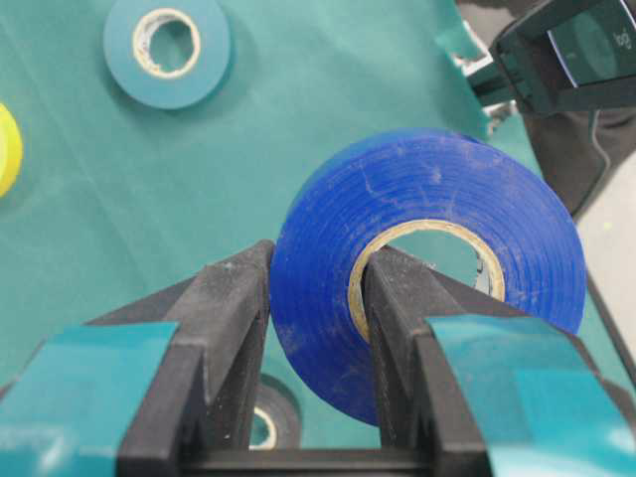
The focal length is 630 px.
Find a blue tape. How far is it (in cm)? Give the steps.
Pixel: (166, 93)
Edges: (105, 54), (230, 54)
Size in pixels = 230 - 105 = 125 px
Actual size ≈ 7.2 cm
Distance = focal length · actual size / size in pixels = 630 · 7.2 / 125 = 36.3 cm
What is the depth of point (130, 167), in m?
0.382
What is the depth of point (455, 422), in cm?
7.0
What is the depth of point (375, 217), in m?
0.136
